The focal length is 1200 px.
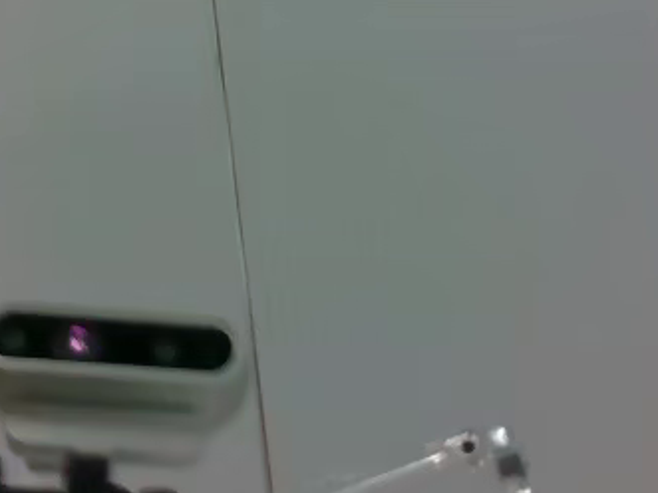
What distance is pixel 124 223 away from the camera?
0.84 metres

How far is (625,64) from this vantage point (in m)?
0.86

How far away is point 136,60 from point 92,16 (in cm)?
4.4

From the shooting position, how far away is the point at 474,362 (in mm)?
849

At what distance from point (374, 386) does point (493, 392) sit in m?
0.08

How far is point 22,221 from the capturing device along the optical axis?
2.728ft

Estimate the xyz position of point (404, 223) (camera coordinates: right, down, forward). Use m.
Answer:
(0.053, -0.016, 0.851)

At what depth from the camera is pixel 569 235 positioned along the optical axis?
0.86 metres

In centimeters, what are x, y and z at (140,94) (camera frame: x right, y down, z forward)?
(-13.4, -10.8, 84.2)

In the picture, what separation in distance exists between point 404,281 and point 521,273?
8.2 cm

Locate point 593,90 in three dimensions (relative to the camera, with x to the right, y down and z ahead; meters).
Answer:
(0.187, -0.111, 0.860)

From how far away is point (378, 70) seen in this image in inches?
33.62

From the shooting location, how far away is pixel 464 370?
2.782 feet

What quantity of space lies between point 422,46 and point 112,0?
0.22 metres

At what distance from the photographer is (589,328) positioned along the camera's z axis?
0.85 metres

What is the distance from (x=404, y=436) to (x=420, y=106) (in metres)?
0.23

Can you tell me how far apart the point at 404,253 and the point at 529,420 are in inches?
5.63

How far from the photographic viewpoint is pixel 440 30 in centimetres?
85.7
